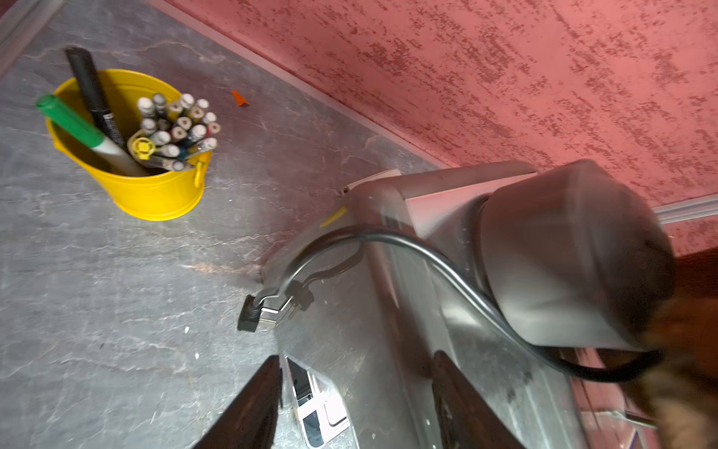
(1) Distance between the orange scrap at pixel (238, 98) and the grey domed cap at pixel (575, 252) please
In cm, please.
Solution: 42.1 centimeters
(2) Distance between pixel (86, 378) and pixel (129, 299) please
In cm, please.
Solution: 6.9 centimeters
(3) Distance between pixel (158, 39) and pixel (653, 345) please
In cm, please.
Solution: 52.5 centimeters
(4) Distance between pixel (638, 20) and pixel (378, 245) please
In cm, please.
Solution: 44.6 centimeters
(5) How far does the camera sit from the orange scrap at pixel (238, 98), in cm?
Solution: 37.2 centimeters
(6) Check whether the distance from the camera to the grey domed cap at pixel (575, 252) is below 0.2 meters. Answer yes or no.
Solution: yes
